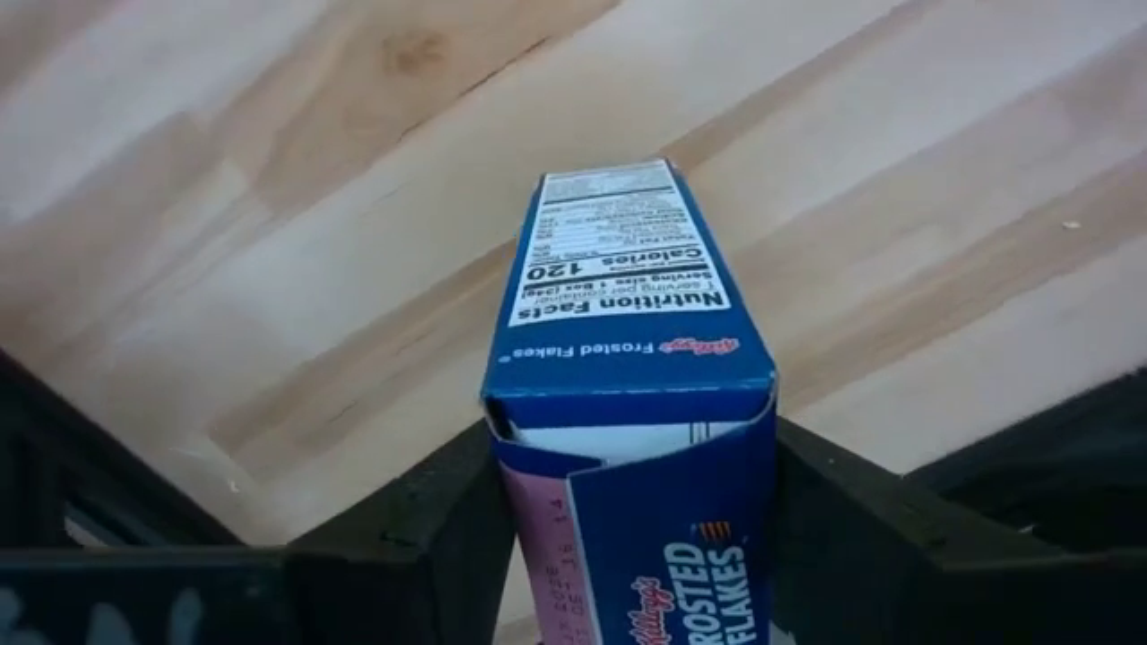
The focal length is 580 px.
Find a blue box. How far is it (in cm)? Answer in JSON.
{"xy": [631, 387], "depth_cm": 8.0}
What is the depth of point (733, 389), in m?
0.08
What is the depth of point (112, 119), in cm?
17.2
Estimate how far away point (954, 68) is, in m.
0.19
